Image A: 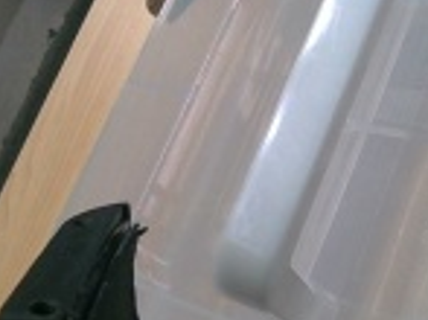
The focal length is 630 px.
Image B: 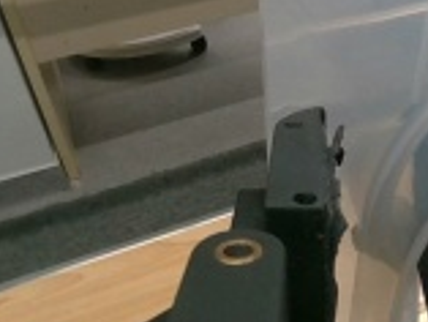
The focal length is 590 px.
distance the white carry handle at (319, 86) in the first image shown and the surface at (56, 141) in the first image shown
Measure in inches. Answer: 16.0 in
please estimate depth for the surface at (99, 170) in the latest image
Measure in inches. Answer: 61.3 in
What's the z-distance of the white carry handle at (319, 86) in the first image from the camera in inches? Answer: 5.3 in
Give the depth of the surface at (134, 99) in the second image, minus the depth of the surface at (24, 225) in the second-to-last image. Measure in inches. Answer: 52.1 in
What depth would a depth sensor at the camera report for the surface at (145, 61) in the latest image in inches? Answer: 77.8 in
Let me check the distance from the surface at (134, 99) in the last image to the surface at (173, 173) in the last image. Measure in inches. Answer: 15.3 in
